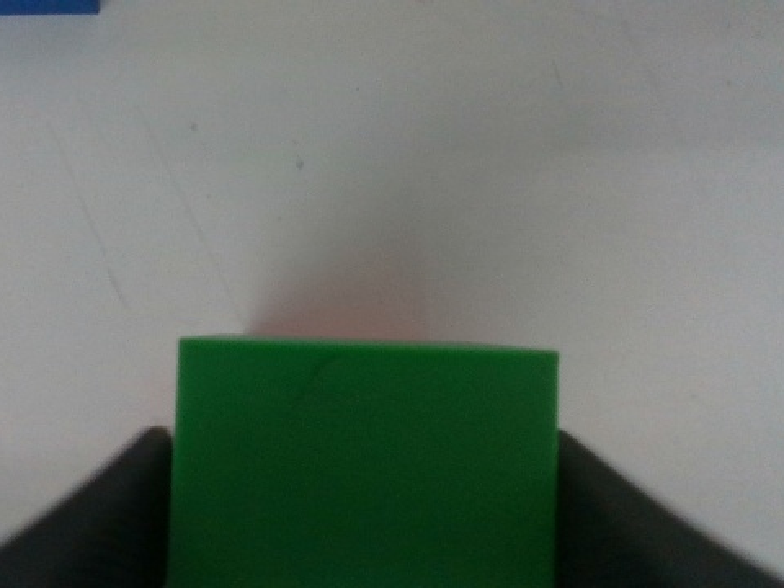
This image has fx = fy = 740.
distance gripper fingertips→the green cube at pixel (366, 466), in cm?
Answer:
2.1 centimetres.
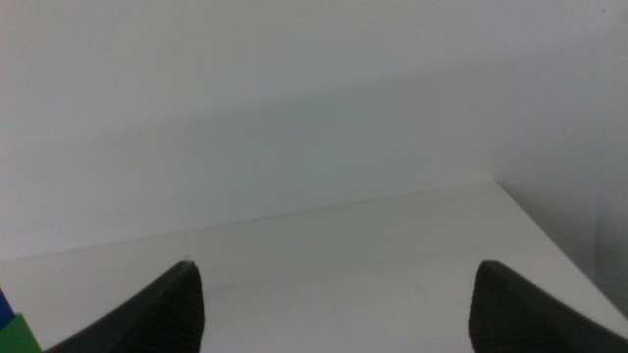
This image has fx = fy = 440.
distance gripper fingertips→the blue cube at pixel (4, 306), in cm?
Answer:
32.7 centimetres.
